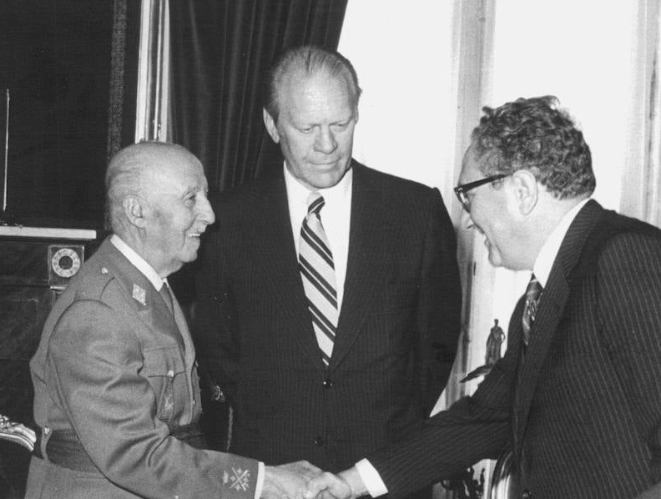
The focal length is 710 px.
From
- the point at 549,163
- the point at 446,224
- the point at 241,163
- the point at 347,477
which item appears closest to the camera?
the point at 549,163

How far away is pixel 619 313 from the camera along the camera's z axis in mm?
1502

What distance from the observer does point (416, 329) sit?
2670 millimetres

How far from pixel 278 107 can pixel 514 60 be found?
1970 mm

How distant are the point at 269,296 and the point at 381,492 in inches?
29.8

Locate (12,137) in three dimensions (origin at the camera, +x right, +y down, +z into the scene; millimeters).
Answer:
(-1501, -529, 3372)

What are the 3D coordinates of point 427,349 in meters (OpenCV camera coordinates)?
(0.37, 0.38, 2.69)

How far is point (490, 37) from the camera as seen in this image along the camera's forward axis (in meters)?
4.02

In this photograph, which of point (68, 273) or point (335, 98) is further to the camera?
point (68, 273)

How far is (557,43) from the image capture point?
13.0 feet

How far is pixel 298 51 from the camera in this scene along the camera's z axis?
2.50m

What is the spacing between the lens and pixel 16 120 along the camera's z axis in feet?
11.1

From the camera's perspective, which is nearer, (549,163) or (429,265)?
(549,163)

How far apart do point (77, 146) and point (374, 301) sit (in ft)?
6.09

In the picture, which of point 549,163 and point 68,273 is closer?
point 549,163

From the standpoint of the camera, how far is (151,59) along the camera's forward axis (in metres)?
3.58

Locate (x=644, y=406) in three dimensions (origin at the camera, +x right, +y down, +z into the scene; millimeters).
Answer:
(648, 324, 1451)

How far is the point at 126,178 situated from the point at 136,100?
180 cm

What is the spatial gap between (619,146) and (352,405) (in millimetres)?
2444

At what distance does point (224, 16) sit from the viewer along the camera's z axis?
3542mm

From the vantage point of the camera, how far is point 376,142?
13.3ft

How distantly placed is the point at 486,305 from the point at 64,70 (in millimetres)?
2568

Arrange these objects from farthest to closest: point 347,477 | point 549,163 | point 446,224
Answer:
point 446,224 → point 347,477 → point 549,163
